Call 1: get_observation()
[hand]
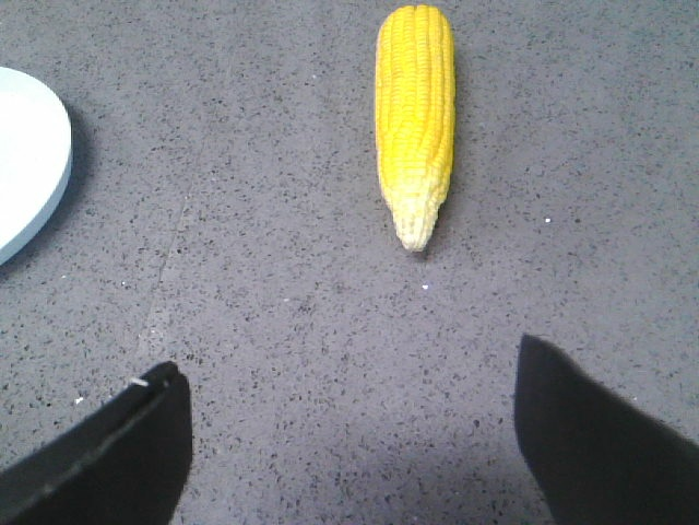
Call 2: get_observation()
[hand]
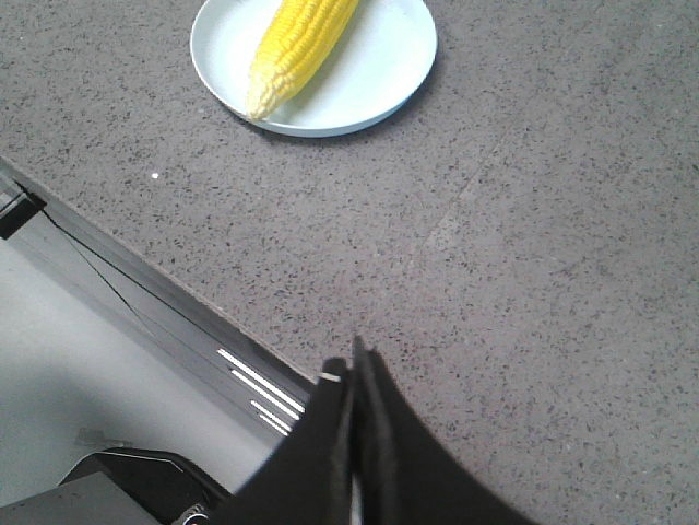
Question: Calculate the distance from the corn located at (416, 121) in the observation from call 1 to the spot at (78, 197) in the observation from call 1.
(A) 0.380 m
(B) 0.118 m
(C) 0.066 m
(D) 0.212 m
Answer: D

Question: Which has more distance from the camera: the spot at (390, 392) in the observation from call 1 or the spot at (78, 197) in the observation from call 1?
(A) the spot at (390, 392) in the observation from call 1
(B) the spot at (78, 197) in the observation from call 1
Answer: B

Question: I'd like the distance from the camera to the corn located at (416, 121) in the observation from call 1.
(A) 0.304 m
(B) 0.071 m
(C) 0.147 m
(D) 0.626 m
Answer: A

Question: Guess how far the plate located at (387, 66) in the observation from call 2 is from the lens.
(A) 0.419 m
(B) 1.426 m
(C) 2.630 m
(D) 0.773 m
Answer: A

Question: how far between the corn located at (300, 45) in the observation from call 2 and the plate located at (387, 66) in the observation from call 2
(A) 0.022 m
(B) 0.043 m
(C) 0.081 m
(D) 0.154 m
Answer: C

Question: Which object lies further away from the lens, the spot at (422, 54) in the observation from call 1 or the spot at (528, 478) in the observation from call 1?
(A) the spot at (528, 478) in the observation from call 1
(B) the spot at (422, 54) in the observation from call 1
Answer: B

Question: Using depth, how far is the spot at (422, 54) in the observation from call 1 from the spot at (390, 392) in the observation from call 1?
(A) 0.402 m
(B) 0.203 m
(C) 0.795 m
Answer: B

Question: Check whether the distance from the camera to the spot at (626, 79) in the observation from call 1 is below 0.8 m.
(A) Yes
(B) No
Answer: A

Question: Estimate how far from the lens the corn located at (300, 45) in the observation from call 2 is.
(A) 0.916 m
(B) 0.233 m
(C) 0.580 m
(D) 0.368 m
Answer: D

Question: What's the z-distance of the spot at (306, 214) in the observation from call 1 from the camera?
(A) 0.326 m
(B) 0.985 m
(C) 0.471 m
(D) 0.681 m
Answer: A

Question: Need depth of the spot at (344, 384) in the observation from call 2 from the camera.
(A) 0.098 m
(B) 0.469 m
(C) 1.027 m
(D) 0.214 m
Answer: A

